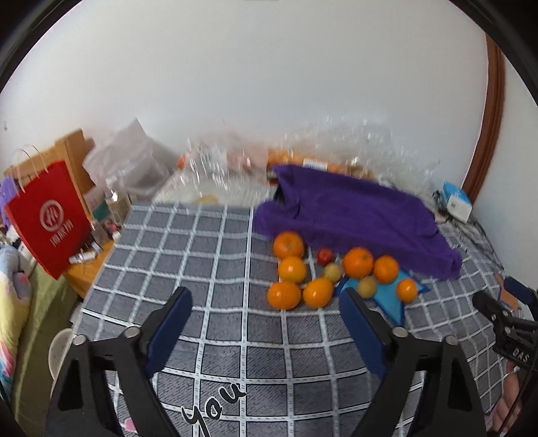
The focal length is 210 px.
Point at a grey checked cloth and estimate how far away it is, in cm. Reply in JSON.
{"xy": [298, 364], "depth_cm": 16.7}
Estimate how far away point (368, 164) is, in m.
0.448
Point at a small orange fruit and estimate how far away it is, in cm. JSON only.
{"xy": [282, 294], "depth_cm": 20.8}
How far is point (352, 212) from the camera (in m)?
0.361
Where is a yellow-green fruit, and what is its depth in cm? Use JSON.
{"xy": [367, 287], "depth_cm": 22.2}
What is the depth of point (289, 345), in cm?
18.5
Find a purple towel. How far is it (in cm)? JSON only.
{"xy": [339, 213], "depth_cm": 35.5}
